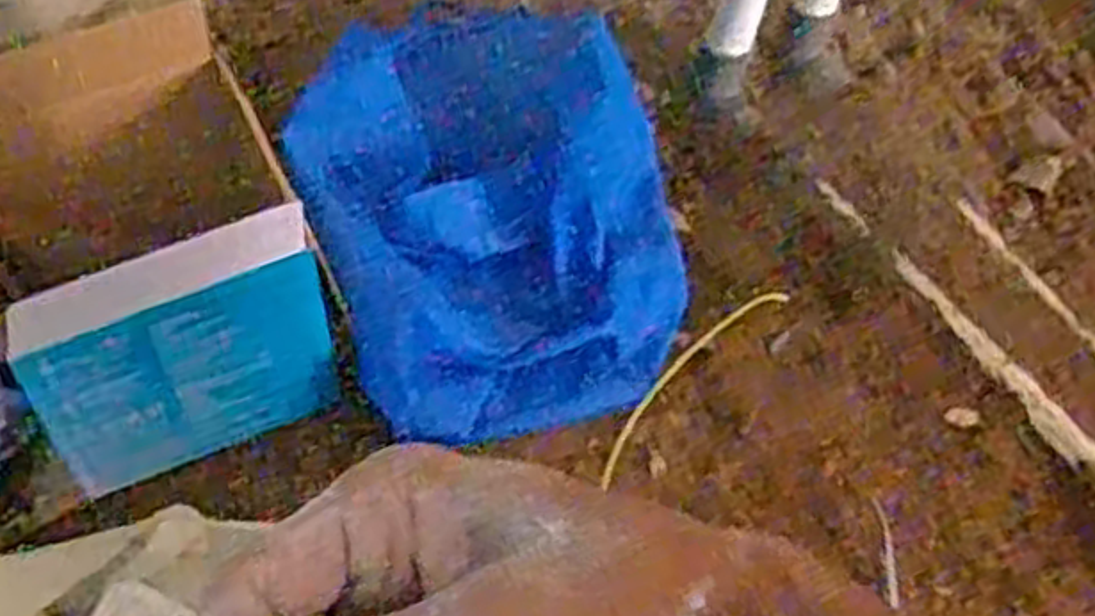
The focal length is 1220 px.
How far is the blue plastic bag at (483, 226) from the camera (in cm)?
83.5
